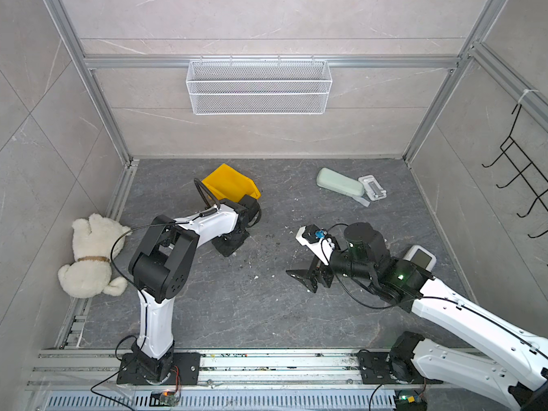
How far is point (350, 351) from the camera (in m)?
0.789
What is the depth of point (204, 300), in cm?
86.3
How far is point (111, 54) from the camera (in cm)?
92.7
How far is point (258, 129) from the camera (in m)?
1.161
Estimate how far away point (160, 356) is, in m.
0.639
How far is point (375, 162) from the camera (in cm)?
122.4
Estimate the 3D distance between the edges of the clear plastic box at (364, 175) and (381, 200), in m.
0.113
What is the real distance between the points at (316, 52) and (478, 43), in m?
0.473
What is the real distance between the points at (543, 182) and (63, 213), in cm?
125.2
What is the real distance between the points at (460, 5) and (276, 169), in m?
0.757
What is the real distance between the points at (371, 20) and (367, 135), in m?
0.454
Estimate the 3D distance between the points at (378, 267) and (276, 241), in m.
0.454
